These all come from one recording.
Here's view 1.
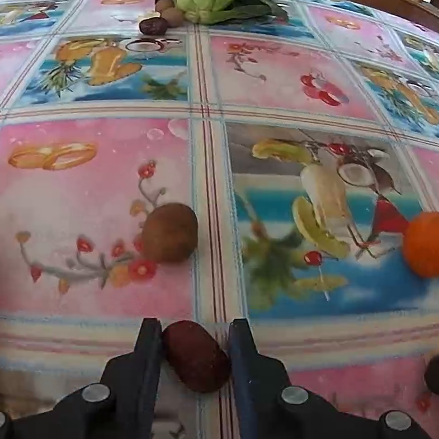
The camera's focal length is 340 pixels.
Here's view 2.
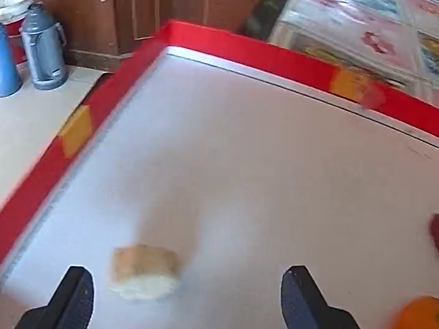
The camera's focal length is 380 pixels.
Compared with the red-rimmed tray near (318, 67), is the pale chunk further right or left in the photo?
left
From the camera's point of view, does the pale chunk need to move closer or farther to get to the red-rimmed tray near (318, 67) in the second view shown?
farther
